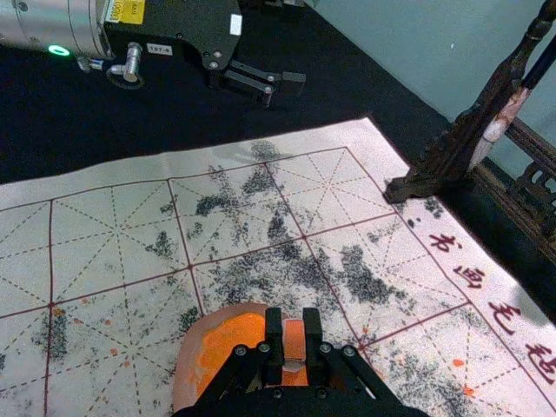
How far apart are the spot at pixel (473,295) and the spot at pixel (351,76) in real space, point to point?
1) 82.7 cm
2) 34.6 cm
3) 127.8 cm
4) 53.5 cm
2
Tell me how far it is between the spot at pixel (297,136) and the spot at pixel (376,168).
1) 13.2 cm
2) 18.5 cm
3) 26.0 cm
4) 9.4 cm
4
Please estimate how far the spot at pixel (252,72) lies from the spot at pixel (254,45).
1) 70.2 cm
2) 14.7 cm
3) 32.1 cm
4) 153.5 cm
3
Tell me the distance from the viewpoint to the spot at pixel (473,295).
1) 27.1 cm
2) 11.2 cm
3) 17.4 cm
1
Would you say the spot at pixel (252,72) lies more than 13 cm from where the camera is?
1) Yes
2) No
1
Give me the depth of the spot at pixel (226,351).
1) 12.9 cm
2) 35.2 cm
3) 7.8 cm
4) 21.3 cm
4
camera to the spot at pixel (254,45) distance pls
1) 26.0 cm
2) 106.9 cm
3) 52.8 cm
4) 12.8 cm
3
